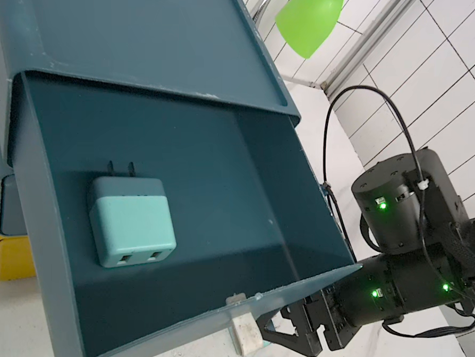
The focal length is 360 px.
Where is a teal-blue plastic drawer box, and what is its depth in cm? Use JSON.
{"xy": [131, 69], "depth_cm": 19.4}
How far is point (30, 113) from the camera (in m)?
0.16
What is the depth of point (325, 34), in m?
0.59
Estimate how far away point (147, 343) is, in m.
0.15
